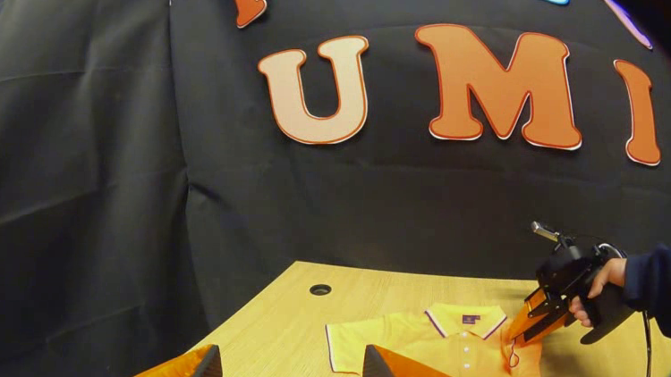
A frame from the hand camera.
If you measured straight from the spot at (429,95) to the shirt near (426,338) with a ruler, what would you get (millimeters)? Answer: 569
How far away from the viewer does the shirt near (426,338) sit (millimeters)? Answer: 466
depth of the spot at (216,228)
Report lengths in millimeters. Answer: 836
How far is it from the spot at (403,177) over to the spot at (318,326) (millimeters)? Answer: 430
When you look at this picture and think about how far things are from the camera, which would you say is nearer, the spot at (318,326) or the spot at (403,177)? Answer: spot at (318,326)
